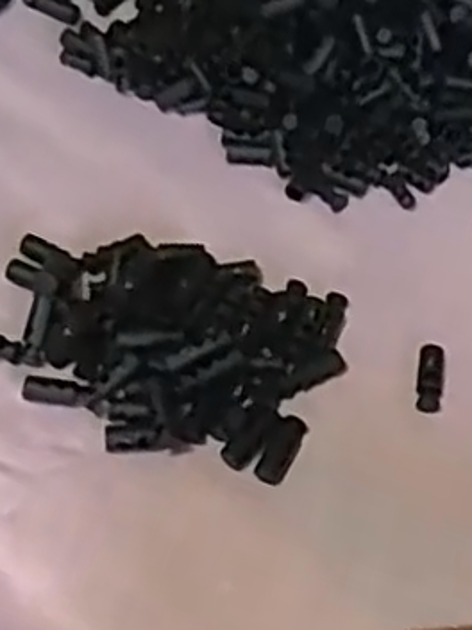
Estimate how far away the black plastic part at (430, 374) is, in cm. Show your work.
Opposite edges: (433, 343), (427, 413)
Physical size ≈ 2.5 cm
Apparent size = √((433 - 427)² + (413 - 343)²) = 70 px
Focal length ≈ 1110 px
Distance from the camera = focal length · physical size / apparent size = 1110 · 2.5 / 70 = 39.6 cm
